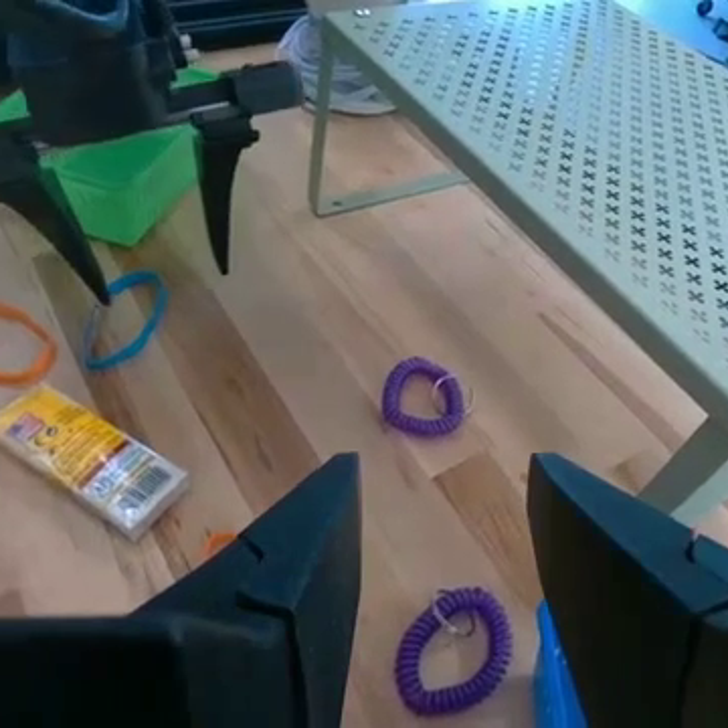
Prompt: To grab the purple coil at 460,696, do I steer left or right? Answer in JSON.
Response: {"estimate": "right"}

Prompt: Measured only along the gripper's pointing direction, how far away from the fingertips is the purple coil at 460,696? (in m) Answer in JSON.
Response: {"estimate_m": 0.110}

